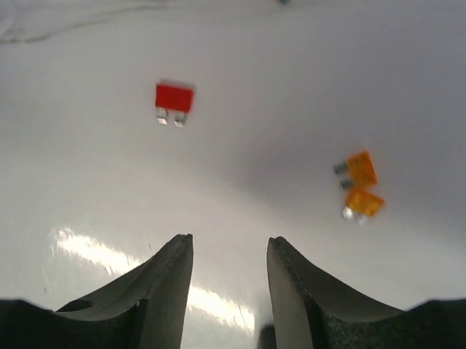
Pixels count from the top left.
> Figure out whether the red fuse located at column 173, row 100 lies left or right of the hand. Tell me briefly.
Pretty sure it's left.
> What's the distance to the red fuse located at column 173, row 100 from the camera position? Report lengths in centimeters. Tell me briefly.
Approximately 17.9 cm.
